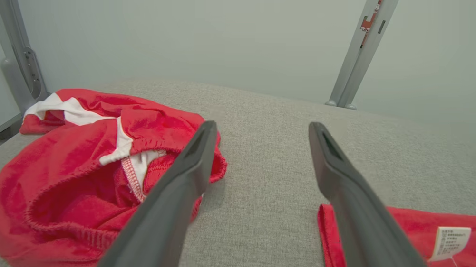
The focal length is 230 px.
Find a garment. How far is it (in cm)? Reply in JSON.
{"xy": [74, 184], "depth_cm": 16.3}
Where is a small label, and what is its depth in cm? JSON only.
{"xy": [452, 236], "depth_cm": 16.1}
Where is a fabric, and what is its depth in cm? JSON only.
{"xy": [433, 170], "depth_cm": 29.5}
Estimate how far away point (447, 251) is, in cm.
16.7
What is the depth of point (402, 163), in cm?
29.7
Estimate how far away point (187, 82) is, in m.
0.423
